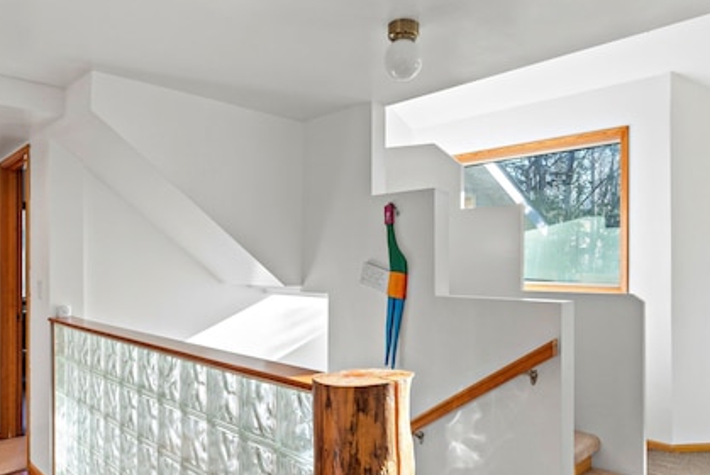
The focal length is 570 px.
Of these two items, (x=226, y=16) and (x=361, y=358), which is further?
(x=361, y=358)

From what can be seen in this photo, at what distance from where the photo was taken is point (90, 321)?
124 inches

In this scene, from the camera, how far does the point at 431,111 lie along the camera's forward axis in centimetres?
477

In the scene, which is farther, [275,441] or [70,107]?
[70,107]

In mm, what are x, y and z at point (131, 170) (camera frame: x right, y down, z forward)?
(-1168, -344, 3032)

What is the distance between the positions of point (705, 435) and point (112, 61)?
3.95 meters

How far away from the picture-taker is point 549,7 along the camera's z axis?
1.96m

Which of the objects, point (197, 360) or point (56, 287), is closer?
point (197, 360)

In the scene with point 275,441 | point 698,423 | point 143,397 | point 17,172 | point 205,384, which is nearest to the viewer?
point 275,441

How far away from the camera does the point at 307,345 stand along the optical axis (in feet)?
14.0

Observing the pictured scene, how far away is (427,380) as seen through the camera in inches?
105

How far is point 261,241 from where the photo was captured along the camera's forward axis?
3.30 meters

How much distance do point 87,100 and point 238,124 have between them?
79 centimetres

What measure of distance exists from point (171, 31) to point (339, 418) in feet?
5.45

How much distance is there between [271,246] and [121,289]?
3.23ft

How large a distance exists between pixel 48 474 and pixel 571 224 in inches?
146

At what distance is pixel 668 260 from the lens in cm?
353

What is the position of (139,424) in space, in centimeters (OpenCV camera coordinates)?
(-90, 78, 235)

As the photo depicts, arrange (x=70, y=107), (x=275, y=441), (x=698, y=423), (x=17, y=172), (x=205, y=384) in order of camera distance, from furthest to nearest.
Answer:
(x=17, y=172) → (x=698, y=423) → (x=70, y=107) → (x=205, y=384) → (x=275, y=441)

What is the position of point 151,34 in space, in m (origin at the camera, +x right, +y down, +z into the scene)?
(-0.77, -0.76, 2.22)

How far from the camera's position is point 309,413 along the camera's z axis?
1.54 meters

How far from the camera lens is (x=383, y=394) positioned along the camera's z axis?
3.79 ft

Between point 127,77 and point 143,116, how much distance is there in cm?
18
